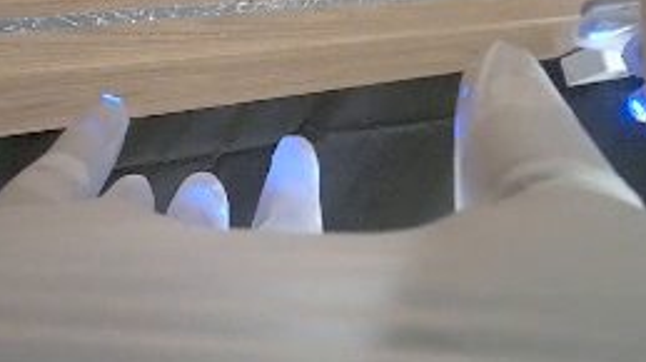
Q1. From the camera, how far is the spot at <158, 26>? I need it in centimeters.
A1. Around 39.0 centimeters.

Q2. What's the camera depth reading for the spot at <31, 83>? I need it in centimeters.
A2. Looks like 41.8 centimeters.

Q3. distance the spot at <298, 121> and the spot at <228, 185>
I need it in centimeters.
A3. 12.6 centimeters or so.

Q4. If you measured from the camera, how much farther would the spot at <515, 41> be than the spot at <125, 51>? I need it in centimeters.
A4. By about 34.1 centimeters.

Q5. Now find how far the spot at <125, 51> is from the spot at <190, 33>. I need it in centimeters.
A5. 5.3 centimeters or so.

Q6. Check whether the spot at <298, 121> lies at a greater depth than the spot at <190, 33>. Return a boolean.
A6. true

